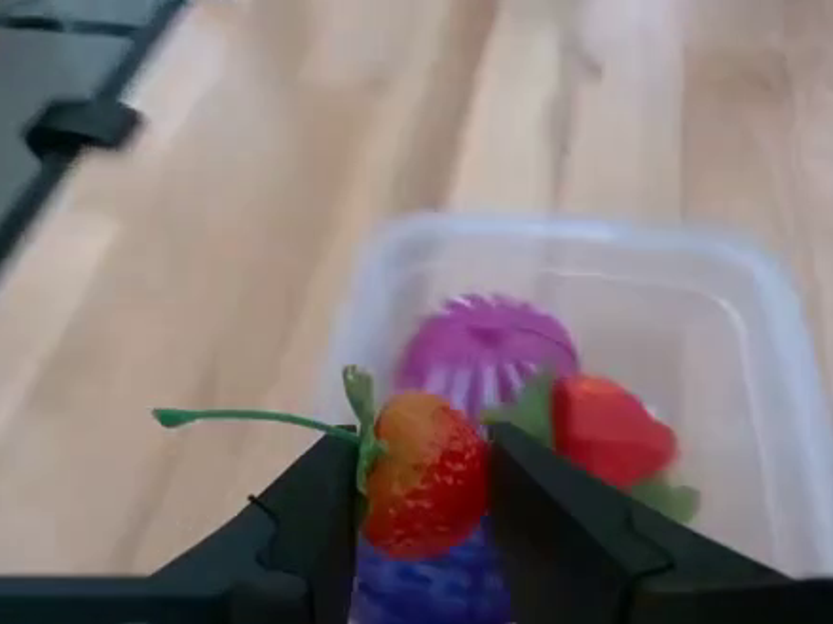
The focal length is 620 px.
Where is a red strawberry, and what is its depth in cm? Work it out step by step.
Location: (610, 437)
Opposite edges: (552, 394), (662, 468)
Size in pixels = √((662 - 552)² + (468 - 394)²) = 133 px
Real size ≈ 3.3 cm
Depth = focal length × real size / size in pixels = 620 × 3.3 / 133 = 15.4 cm
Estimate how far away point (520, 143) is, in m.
0.279
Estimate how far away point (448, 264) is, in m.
0.190
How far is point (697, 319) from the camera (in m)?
0.221
